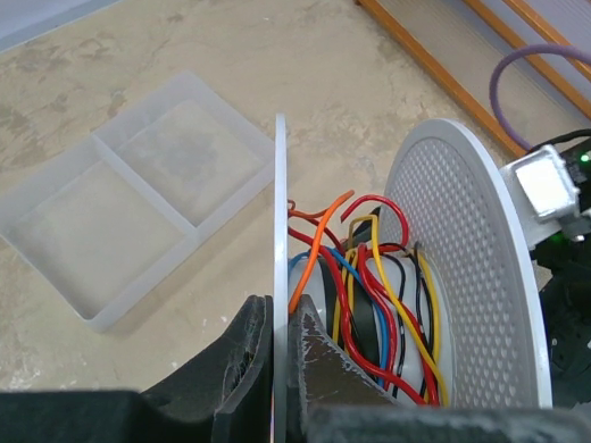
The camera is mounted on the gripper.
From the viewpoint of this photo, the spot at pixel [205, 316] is 55 centimeters away.
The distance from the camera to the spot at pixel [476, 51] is 78 centimeters.
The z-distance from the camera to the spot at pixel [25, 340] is 51 centimeters.
